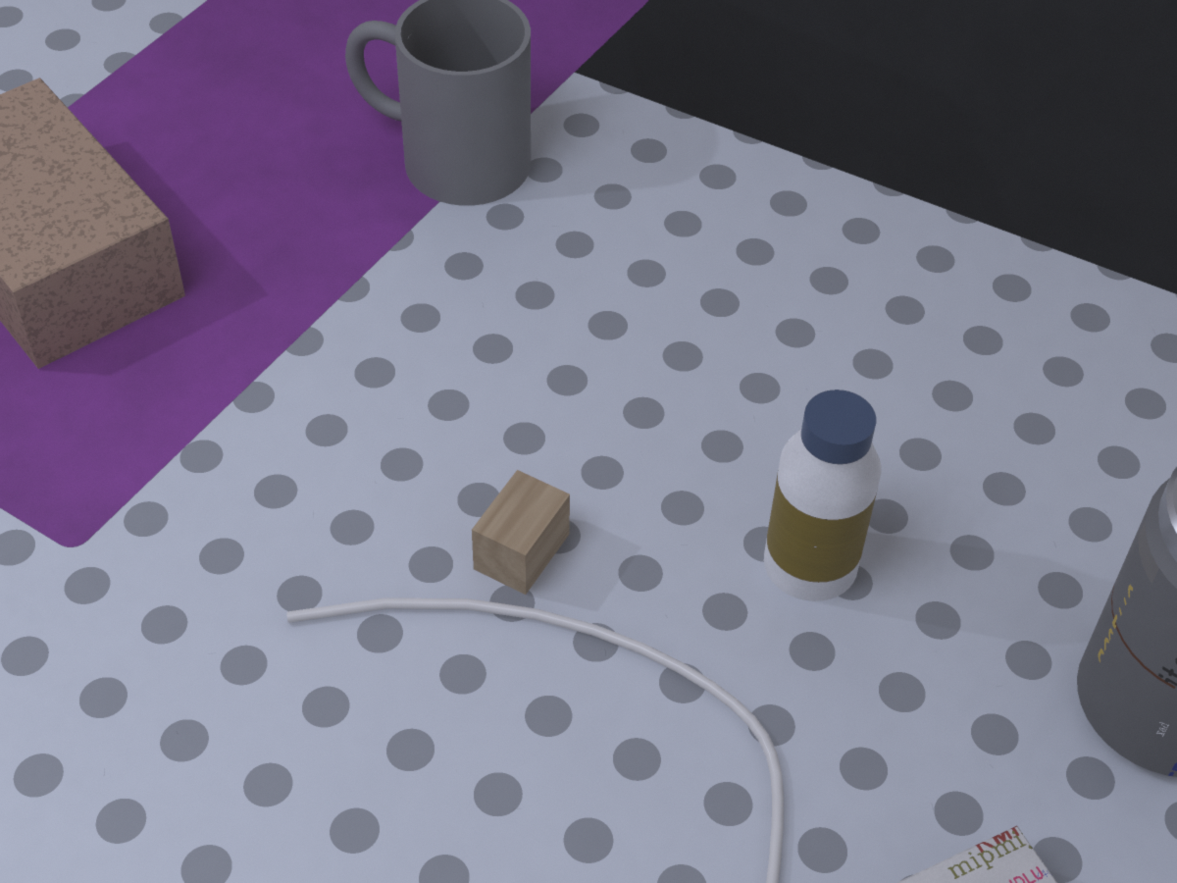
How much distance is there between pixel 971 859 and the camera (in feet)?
2.30

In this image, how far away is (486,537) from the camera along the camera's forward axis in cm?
79.2

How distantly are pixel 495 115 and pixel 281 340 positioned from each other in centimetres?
16.1

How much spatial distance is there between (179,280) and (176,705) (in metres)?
0.24

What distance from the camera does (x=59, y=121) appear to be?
92.1 centimetres

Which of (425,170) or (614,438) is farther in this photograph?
(425,170)

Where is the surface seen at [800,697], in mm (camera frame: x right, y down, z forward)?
(93, 111, 778)

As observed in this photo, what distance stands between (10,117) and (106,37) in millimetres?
150

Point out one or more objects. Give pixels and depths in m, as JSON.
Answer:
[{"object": "mug", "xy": [451, 110], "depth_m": 0.918}, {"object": "bottle", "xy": [824, 498], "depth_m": 0.753}]

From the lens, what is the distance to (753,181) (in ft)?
3.24

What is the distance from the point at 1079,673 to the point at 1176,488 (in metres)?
0.13

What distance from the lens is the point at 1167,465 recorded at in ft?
2.84

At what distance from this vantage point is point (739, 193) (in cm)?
98.0

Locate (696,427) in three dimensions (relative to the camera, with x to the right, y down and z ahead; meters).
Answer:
(0.053, -0.007, 0.874)

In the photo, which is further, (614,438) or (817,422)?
(614,438)

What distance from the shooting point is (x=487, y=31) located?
3.145 feet

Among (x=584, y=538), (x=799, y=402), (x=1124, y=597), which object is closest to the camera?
(x=1124, y=597)

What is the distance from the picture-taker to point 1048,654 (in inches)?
31.29
